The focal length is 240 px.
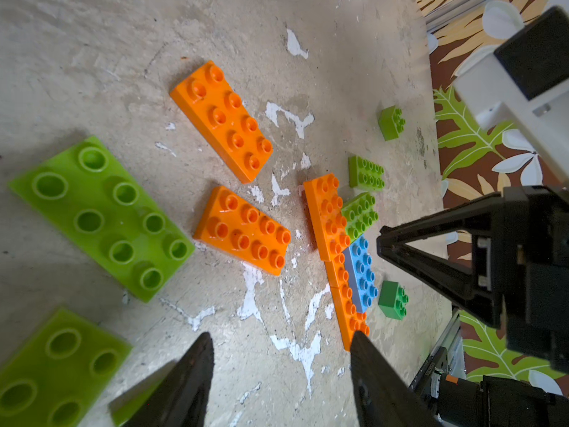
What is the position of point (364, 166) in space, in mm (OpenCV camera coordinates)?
(87, -48, 260)

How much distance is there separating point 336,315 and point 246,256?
12.9 centimetres

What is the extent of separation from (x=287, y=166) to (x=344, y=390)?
8.06 inches

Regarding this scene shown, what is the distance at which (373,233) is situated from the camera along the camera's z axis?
0.300m

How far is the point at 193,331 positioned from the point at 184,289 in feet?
0.074

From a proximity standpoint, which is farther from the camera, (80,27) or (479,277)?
(479,277)

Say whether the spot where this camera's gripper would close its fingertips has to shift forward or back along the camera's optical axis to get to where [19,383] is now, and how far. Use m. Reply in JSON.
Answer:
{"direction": "back", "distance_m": 0.019}

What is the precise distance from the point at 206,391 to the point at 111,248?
0.062 m

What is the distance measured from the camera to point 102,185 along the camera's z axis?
9.6 centimetres

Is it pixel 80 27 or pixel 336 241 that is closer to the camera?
pixel 80 27

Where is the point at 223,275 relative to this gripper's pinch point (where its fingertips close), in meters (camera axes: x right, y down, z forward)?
(-0.037, -0.014, 0.049)

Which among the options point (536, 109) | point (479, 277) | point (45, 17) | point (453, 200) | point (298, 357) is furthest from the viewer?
point (453, 200)

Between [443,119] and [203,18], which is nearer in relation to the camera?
[203,18]

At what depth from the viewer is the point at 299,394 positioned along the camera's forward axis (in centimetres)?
18.6

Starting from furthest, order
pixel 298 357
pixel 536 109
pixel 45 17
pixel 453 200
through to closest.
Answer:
1. pixel 453 200
2. pixel 298 357
3. pixel 536 109
4. pixel 45 17

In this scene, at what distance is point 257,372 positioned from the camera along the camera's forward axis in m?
0.159

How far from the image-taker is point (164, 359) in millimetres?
119

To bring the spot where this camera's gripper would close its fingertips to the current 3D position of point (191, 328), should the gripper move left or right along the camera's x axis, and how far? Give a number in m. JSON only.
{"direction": "left", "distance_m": 0.050}

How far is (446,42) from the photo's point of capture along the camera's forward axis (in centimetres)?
64.9

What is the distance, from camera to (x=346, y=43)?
0.923 ft

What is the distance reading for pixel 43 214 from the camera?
8.4 centimetres

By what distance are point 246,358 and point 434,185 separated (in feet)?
1.806

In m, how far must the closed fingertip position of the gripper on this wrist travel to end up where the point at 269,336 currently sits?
0.079

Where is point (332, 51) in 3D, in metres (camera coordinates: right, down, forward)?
(0.052, -0.163, 0.256)

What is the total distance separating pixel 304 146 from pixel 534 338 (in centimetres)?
17.6

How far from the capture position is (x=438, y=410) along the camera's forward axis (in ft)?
1.255

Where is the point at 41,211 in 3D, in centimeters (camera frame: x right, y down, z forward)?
(-8.5, -0.1, 8.3)
